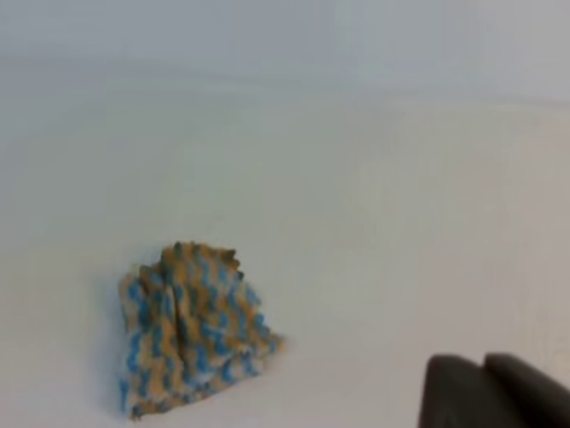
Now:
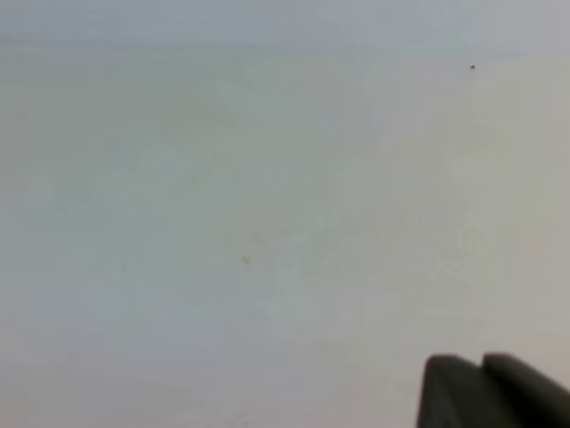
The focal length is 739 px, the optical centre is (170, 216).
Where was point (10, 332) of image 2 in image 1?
[329, 410]
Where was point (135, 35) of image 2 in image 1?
[449, 84]
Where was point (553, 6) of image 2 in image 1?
out of view
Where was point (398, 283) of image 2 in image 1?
out of view
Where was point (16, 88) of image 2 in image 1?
[332, 144]
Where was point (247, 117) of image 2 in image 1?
[562, 196]
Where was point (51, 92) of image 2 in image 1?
[364, 150]
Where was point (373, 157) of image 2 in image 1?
out of view
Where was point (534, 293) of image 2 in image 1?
out of view
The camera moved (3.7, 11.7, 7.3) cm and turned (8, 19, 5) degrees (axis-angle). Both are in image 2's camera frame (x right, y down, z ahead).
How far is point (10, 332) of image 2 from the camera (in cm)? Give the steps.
In image 1: (329, 410)
Lens distortion: small
With the camera's turn undone = (329, 410) rotated by (-8, -19, -5) degrees = (104, 516)
Disparity in y = 516 - 332 = 184 px
Pixels from centre = 516 - 216 = 300 px
Depth = (focal length * move down - pixels from centre * move ahead) / disparity = (739 * 11.7 - 300 * 7.3) / 184 = (8646.3 - 2190) / 184 = 6456.3 / 184 = 35.1 cm
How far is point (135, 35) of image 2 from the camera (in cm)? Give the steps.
In image 1: (449, 84)
Lens distortion: small
With the camera's turn undone = (449, 84) rotated by (-8, -19, -5) degrees = (182, 183)
Disparity in y = 183 - 35 = 148 px
Pixels from centre = 183 - 216 = -33 px
Depth = (focal length * move down - pixels from centre * move ahead) / disparity = (739 * 11.7 - (-33) * 7.3) / 148 = (8646.3 - (-240.9)) / 148 = 8887.2 / 148 = 60.0 cm
